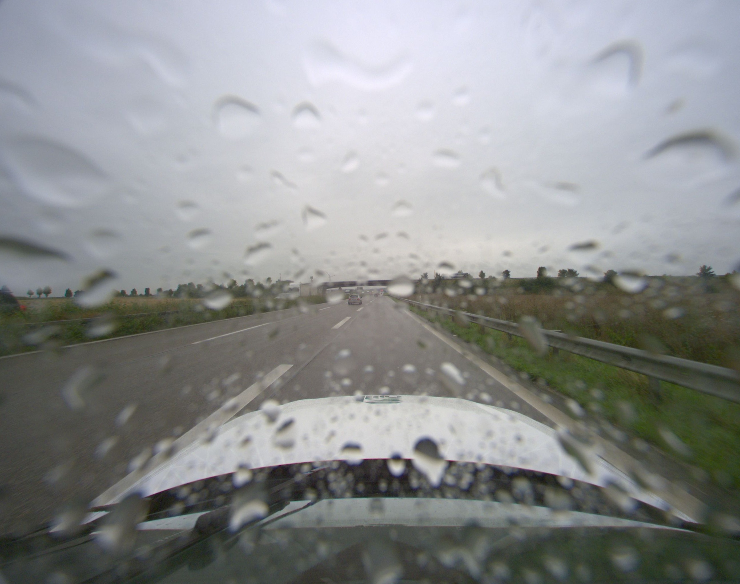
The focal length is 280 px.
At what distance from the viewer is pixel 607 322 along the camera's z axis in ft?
28.1

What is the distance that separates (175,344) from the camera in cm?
871

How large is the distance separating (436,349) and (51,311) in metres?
12.5

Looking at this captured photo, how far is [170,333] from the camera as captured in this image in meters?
11.3

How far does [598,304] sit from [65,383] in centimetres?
1395

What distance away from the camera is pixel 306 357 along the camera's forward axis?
659 cm

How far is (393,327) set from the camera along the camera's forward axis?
1218 centimetres

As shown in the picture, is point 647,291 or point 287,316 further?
point 287,316

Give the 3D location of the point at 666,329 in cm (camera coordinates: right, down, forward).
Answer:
(671, 89, 639)

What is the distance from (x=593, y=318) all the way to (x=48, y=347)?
1704 centimetres

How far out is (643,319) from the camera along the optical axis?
22.6ft

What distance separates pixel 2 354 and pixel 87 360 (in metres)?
3.22

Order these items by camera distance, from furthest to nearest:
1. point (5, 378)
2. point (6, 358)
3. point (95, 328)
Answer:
1. point (95, 328)
2. point (6, 358)
3. point (5, 378)

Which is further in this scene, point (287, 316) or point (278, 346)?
point (287, 316)

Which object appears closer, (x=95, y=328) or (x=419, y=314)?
(x=95, y=328)

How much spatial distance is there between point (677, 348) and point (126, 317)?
58.1 ft

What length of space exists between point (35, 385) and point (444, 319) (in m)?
13.8

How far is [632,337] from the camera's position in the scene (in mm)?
7459

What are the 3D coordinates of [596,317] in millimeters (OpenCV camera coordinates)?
(7087, 861, 8851)

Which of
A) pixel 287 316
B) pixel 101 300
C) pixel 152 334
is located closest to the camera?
pixel 152 334

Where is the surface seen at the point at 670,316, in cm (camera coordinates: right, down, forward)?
(733, 63, 686)

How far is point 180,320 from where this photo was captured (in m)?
13.8

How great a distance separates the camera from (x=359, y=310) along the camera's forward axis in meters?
24.8
